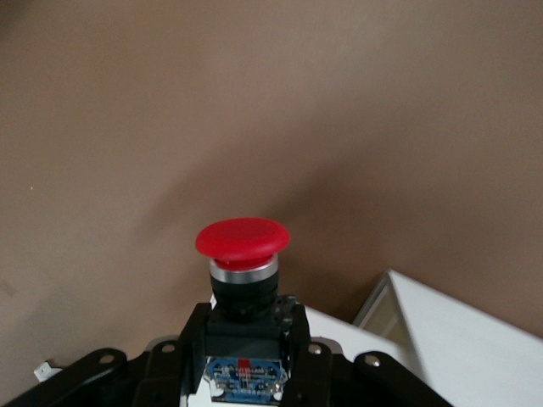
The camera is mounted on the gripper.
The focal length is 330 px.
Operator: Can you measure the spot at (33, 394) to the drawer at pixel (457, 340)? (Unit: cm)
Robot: The distance is about 40.1 cm.
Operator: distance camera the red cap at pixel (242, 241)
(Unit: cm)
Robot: Somewhere near 13.0 cm.
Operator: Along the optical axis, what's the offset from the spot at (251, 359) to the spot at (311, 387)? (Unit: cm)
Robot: Something like -4.6 cm.
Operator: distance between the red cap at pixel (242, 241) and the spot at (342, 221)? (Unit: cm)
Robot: Looks like 33.8 cm.
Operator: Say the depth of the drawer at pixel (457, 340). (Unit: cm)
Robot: Depth: 36.7 cm.
